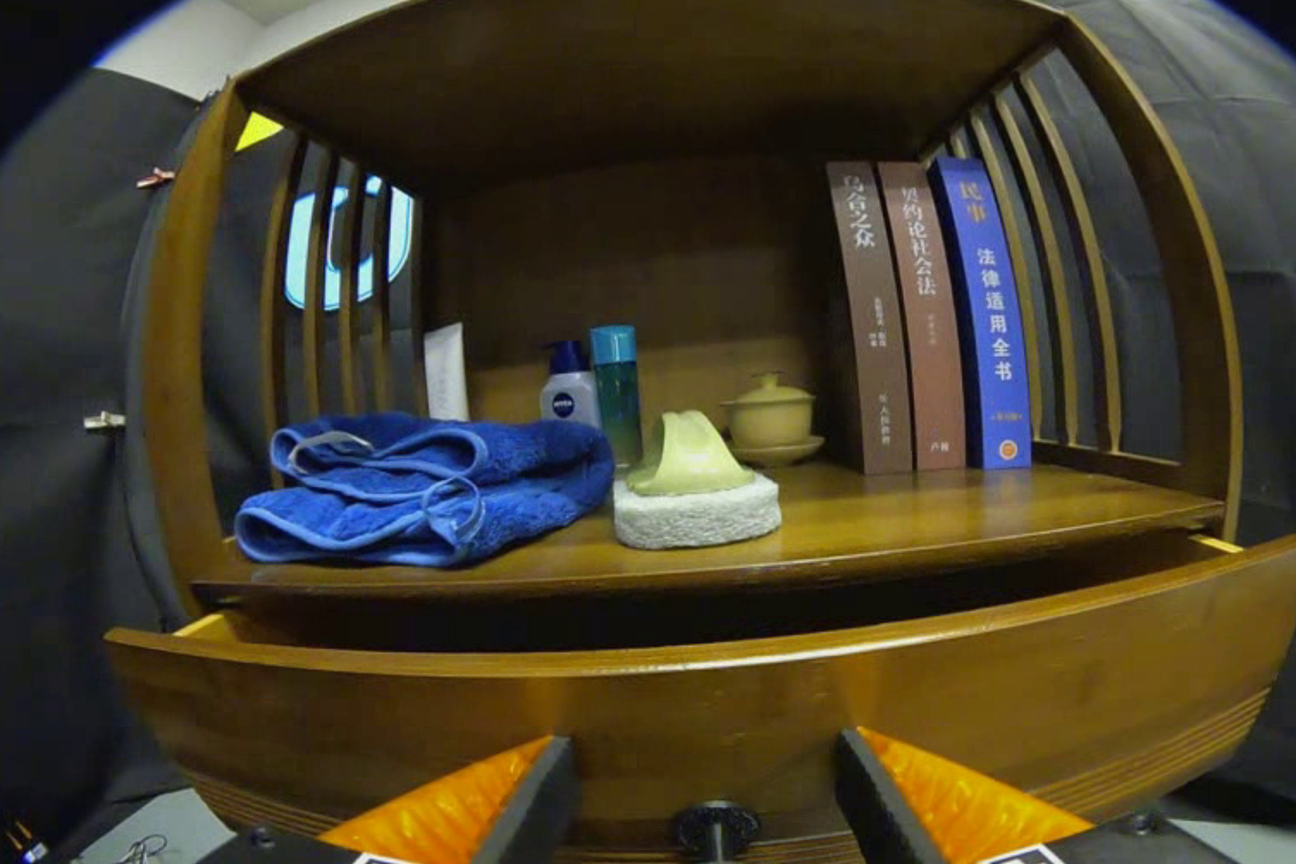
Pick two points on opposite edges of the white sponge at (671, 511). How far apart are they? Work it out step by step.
Physical size ≈ 6.9 cm
Edge pixels: (613, 515), (778, 506)
Apparent size = √((778 − 613)² + (515 − 506)²) = 165 px
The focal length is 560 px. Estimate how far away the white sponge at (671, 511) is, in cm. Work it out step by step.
Distance from the camera = focal length × physical size / apparent size = 560 × 6.9 / 165 = 23.4 cm
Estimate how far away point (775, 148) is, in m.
0.452
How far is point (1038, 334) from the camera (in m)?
0.340
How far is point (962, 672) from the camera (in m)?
0.141
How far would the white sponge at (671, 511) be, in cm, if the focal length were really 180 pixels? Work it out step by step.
Distance from the camera = focal length × physical size / apparent size = 180 × 6.9 / 165 = 7.5 cm
